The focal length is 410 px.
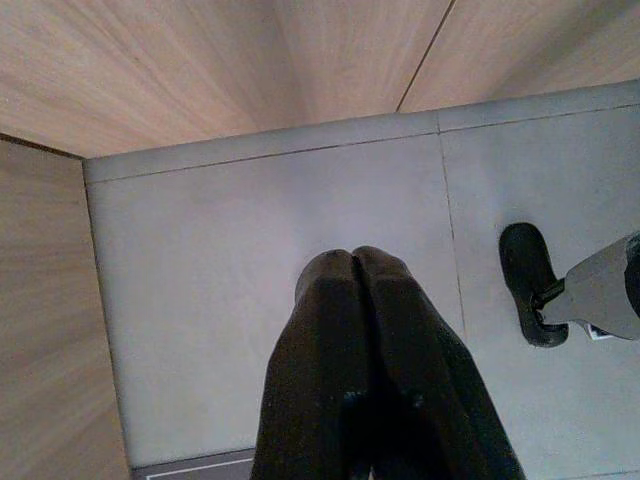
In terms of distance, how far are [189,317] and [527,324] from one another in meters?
0.547

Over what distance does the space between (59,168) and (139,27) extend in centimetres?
41.0

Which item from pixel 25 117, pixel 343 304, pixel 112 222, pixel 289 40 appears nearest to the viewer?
pixel 343 304

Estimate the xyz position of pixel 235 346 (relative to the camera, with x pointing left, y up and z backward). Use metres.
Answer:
(0.145, -0.178, -0.670)

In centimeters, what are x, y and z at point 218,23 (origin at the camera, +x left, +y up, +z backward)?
(7.7, 15.8, -29.5)

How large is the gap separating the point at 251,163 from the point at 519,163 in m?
0.430

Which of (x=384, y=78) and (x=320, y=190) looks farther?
(x=320, y=190)

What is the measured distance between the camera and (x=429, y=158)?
0.652m

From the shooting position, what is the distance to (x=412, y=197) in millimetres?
654

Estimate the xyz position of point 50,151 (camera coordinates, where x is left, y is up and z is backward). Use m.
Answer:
(0.394, 0.126, -0.581)

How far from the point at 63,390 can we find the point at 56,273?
0.160m

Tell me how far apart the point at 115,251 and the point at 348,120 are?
0.443m

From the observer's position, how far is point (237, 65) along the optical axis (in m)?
0.372

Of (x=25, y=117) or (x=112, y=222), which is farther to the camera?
(x=112, y=222)

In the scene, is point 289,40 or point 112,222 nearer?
point 289,40

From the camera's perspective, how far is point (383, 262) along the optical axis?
86mm

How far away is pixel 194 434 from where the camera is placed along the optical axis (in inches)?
26.75

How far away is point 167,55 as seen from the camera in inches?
13.05

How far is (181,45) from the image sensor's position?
0.319 m

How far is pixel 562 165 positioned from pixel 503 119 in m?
0.119

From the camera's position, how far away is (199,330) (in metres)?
0.673

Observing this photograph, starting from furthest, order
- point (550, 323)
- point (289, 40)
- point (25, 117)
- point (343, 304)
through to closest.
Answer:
point (550, 323) → point (25, 117) → point (289, 40) → point (343, 304)

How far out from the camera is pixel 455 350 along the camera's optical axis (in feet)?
0.219
